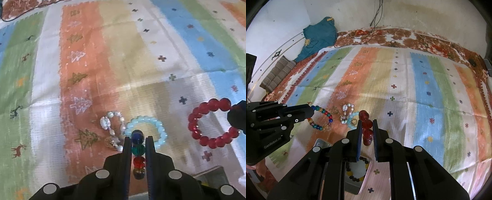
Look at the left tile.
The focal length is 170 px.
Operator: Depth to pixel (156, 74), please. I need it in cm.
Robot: 34.7 cm
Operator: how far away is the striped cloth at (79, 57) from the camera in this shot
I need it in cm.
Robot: 37.9 cm
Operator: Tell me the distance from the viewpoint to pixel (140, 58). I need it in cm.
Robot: 37.1 cm
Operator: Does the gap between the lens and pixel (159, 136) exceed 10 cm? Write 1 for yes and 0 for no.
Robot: 1
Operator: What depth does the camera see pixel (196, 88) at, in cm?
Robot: 32.6 cm
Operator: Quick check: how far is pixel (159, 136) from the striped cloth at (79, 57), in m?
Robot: 0.250 m
